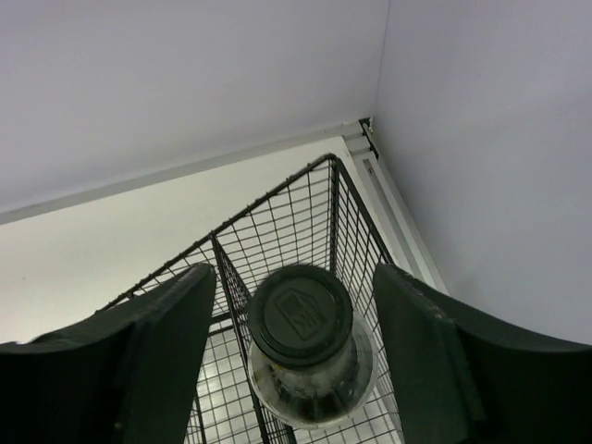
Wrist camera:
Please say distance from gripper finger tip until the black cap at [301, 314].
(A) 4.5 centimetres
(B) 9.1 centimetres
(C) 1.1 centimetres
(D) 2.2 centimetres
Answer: (A)
